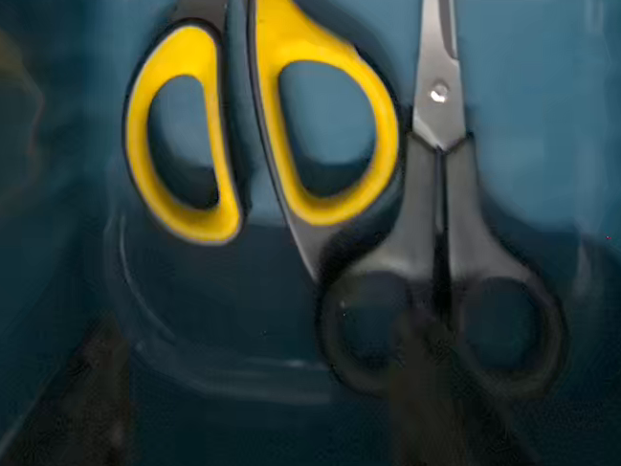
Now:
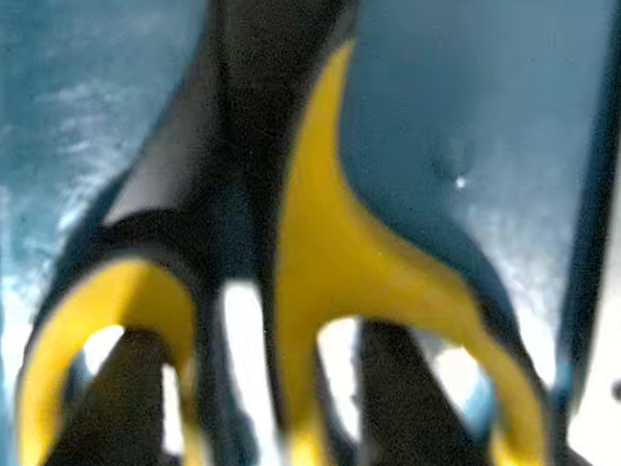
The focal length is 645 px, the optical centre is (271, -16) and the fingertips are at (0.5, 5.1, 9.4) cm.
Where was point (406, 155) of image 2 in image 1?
out of view
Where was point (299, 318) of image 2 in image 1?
[266, 57]
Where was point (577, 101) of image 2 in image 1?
out of view
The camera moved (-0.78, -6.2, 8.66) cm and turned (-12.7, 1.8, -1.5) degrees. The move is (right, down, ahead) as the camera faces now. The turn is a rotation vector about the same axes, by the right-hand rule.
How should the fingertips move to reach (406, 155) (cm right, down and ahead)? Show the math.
Match in image 1: out of view, so can't triangulate
Depth by eye ≈ 8.3 cm
Right of the camera = (x − centre x) × depth ÷ focal length = (406 − 271) × 8.3 ÷ 645 = 1.7 cm
Down from the camera = (y − centre y) × depth ÷ focal length = (155 − (-16)) × 8.3 ÷ 645 = 2.2 cm
Offset = (right, down, depth) − fingertips = (1.7, 2.2, 8.3) − (0.5, 5.1, 9.4) = (1.2, -2.9, -1.1) cm
Between the fingers? no
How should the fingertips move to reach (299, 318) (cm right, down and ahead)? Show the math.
Match in image 1: (266, 57)
Lens distortion: small
Without the rotation = (266, 57) rotated by (12.7, -1.8, 1.5) degrees = (246, -87)
Parallax in y = -87 − 318 = -405 px
Pixels from centre = -87 − (-16) = -71 px
Depth = (focal length × move down − pixels from centre × move ahead) ÷ parallax = (645 × (-6.2) − (-71) × 8.66) ÷ (-405) = (-3999 − (-614.86)) ÷ (-405) = -3384.14 ÷ (-405) = 8.4 cm
Right of the camera ≈ 0.4 cm
Down from the camera ≈ 4.0 cm
Offset = (right, down, depth) − fingertips = (0.4, 4.0, 8.4) − (0.5, 5.1, 9.4) = (-0.1, -1.1, -1.0) cm
Between the fingers? maybe
